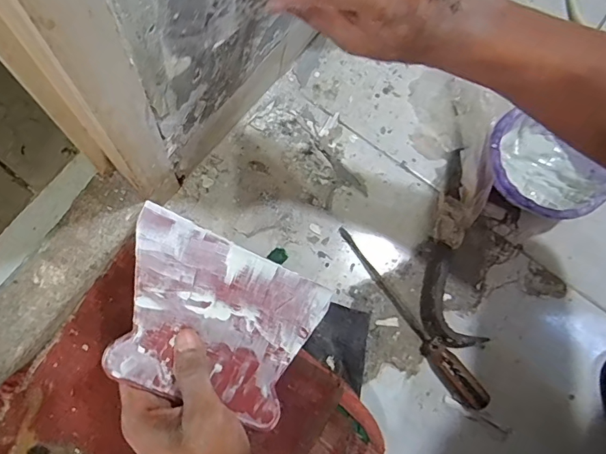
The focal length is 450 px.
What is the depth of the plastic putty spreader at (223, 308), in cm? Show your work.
Edge pixels: (136, 221), (329, 307)
Real size ≈ 16.0 cm
Size in the image = √((329 - 136)² + (307 - 221)²) = 211 px
Depth = focal length · real size / size in the image = 450 · 16.0 / 211 = 34.1 cm
